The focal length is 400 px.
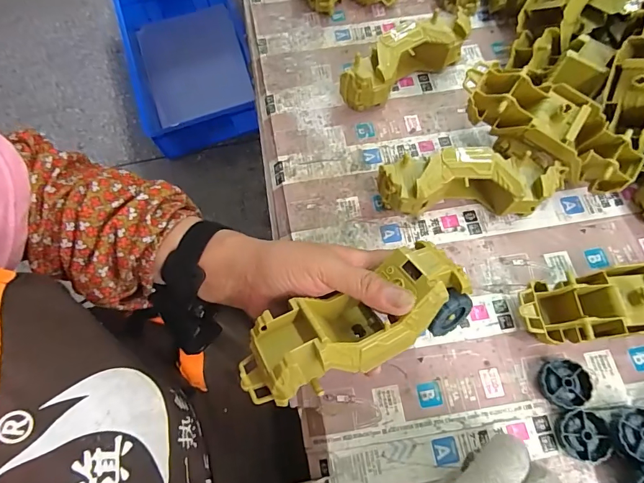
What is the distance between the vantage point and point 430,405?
346mm

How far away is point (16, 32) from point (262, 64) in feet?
5.865

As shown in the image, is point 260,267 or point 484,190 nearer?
point 260,267

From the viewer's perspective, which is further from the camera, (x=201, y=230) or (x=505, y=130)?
(x=505, y=130)

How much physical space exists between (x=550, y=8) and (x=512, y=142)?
0.174 m

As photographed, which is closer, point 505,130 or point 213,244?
point 213,244

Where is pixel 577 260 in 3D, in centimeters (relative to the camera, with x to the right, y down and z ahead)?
(25.0, 1.8, 39.0)

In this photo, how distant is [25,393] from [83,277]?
118mm

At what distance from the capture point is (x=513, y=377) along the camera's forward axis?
35.0 centimetres

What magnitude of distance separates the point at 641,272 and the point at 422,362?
19.9cm

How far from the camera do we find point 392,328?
277 millimetres

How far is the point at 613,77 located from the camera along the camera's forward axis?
0.396 m

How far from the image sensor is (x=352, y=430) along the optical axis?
34.1cm

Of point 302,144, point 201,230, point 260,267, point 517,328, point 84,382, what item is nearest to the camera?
point 84,382

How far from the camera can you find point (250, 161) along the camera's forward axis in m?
1.304

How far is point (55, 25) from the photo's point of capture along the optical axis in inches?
65.81

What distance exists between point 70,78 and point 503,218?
1.714m

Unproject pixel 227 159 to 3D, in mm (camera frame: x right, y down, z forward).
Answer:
(-313, -270, 1322)

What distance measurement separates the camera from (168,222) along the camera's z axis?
1.031 feet

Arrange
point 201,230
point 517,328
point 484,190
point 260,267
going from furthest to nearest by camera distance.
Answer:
point 484,190
point 517,328
point 201,230
point 260,267

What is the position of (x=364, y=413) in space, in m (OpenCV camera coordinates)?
(0.037, 0.149, 0.346)

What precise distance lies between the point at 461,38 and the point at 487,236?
0.233 meters

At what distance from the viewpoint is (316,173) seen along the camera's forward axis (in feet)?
1.449
